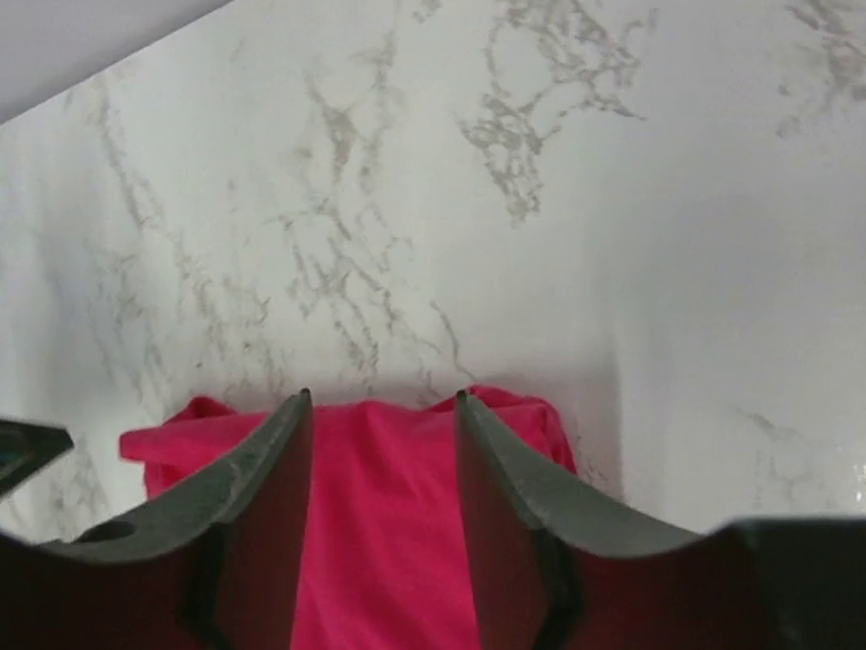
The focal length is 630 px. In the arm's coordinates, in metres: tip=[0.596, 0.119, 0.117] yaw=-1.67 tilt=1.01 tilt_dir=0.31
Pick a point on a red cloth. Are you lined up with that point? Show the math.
Red cloth: pixel (384, 628)
Spot straight below the gripper: (528, 385)
Error right in the picture ≈ -0.053 m
Error up in the picture ≈ -0.096 m
Picture right, in the arm's axes = (cos(yaw), sin(yaw)) = (cos(-1.67), sin(-1.67)) = (-0.099, -0.995)
Picture up, in the arm's axes = (-sin(yaw), cos(yaw)) = (0.995, -0.099)
Move = error right × picture right + error up × picture up = -0.053 × (-0.099, -0.995) + (-0.096) × (0.995, -0.099) = (-0.090, 0.062) m
Target = tip + move = (0.596, 0.119) + (-0.090, 0.062) = (0.506, 0.181) m
Length of the move = √((-0.090)² + 0.062²) = 0.109 m
Lined up (within 0.02 m)? 0.109 ≥ 0.02, so no
